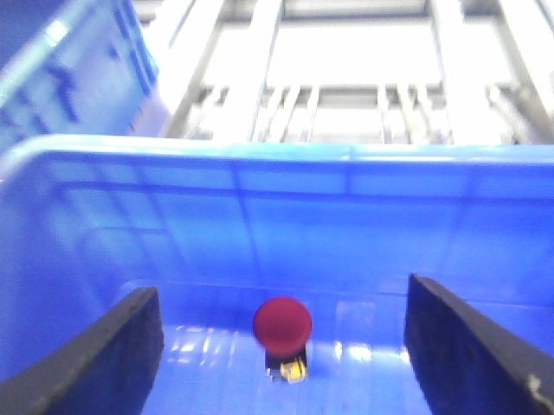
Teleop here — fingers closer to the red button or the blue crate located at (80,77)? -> The red button
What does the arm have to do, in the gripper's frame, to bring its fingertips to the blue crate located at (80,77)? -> 19.1 cm to the left, 3.5 cm up, 32.6 cm forward
